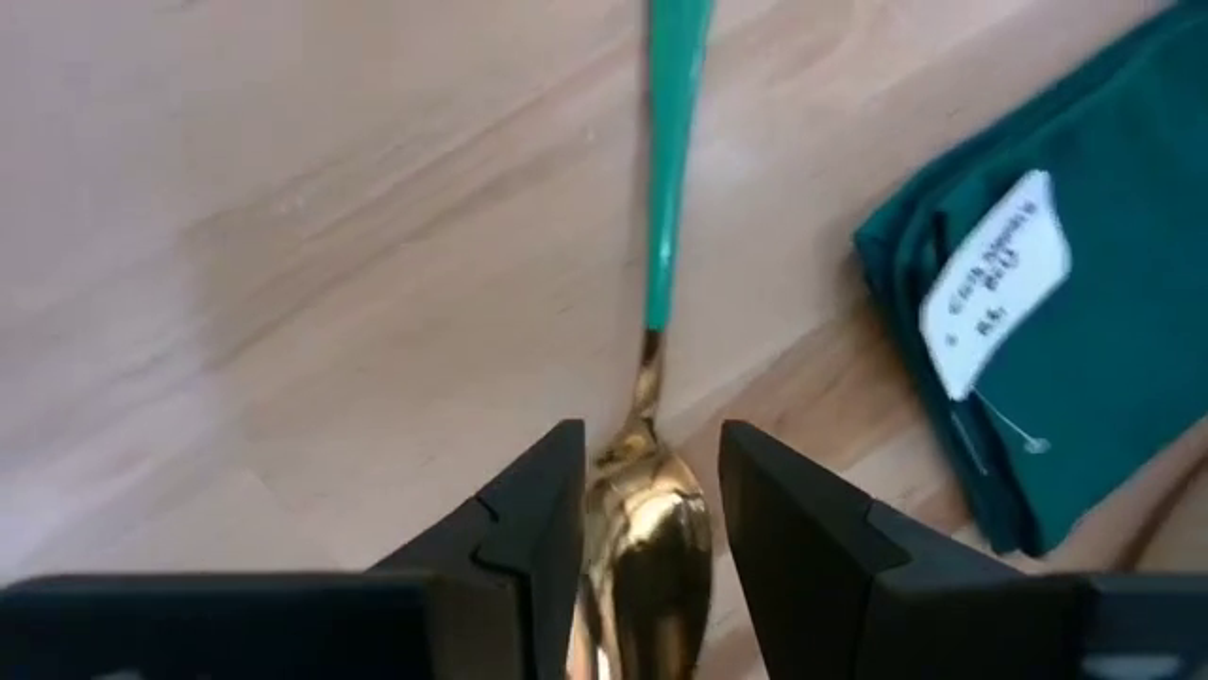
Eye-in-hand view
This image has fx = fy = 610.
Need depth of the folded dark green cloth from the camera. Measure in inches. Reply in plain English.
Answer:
Around 6.8 inches.
